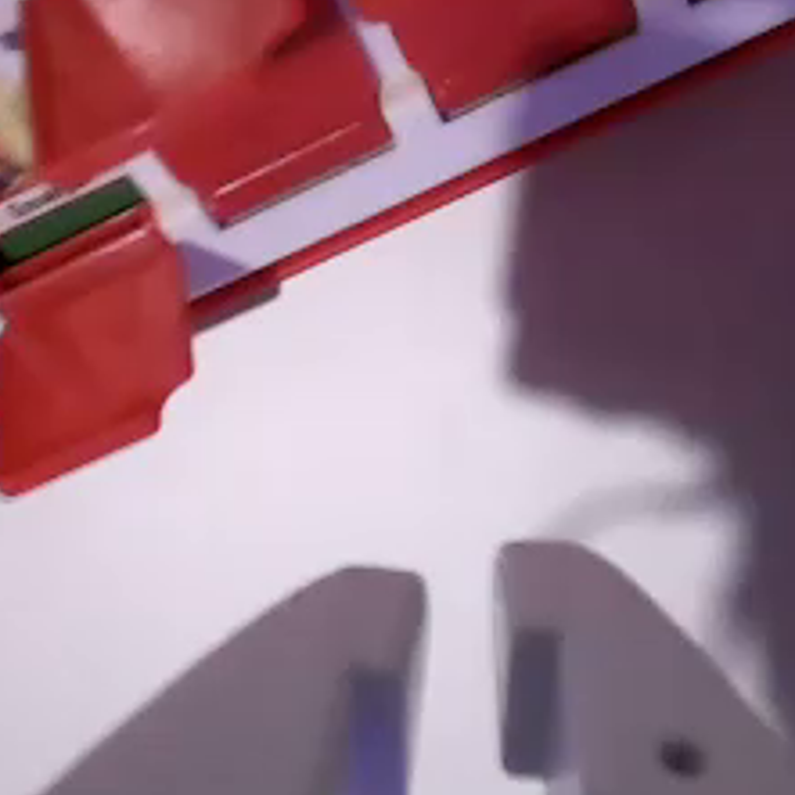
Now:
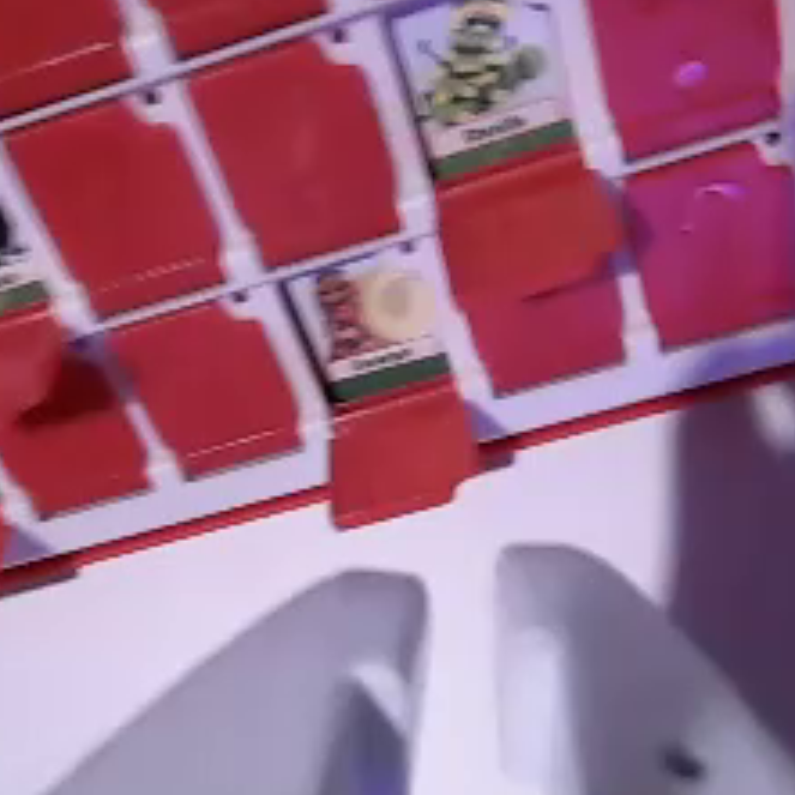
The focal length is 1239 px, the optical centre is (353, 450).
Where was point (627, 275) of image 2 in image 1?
[366, 21]
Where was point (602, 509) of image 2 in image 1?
[412, 337]
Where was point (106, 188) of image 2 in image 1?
out of view
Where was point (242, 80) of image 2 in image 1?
out of view
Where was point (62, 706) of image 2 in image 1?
out of view
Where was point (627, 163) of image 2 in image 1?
out of view
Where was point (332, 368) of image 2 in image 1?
out of view
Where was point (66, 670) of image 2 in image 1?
out of view
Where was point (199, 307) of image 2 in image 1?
out of view
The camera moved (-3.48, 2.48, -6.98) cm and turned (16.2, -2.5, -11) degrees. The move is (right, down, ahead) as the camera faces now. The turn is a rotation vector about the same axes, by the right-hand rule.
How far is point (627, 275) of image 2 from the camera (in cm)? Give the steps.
Match in image 1: (366, 21)
Lens distortion: small
With the camera's turn undone = (366, 21) rotated by (-16.2, 2.5, 11) degrees = (463, 399)
Shift in x = 463 - 627 = -164 px
Pixels from centre = 463 - 353 = 110 px
Depth = (focal length × move right - pixels from centre × move ahead) / shift = (1239 × (-3.48) - 110 × (-6.98)) / (-164) = (-4311.72 - (-767.8)) / (-164) = -3543.92 / (-164) = 21.6 cm
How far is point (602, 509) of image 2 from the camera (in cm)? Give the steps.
Match in image 1: (412, 337)
Lens distortion: small
With the camera's turn undone = (412, 337) rotated by (-16.2, 2.5, 11) degrees = (454, 708)
Shift in y = 708 - 509 = 199 px
Pixels from centre = 708 - 450 = 258 px
Depth = (focal length × move down - pixels from centre × move ahead) / shift = (1239 × 2.48 - 258 × (-6.98)) / 199 = (3072.72 - (-1800.84)) / 199 = 4873.56 / 199 = 24.5 cm
